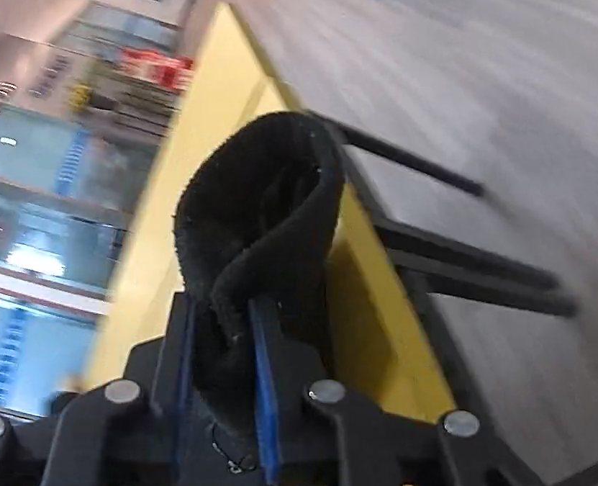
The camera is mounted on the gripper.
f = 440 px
- measured distance pixel (x=293, y=267) to the cuff-like tube at pixel (x=263, y=204): 39 millimetres
- measured distance pixel (x=323, y=101) to pixel (x=581, y=91): 1301 millimetres
- measured distance pixel (x=573, y=224) to pixel (x=30, y=264): 3527 millimetres
- measured distance pixel (x=231, y=264) to pixel (x=532, y=144): 1072 millimetres
- d_depth(pixel (x=30, y=264), the cuff-like tube at pixel (x=263, y=204)): 2918 millimetres
- pixel (x=581, y=91) depth (from camera): 843 millimetres
- farther target (pixel (x=231, y=264), pixel (x=532, y=144)): Pixel (x=532, y=144)
- pixel (x=573, y=224) or pixel (x=323, y=101) in front: Pixel (x=573, y=224)
